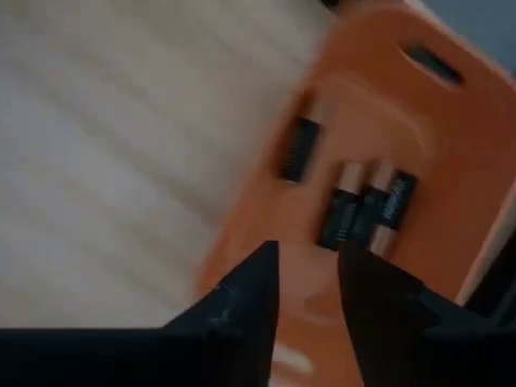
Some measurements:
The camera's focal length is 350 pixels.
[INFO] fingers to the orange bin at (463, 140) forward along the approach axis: 8.1 cm.
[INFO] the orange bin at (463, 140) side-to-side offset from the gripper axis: 8.7 cm to the right.
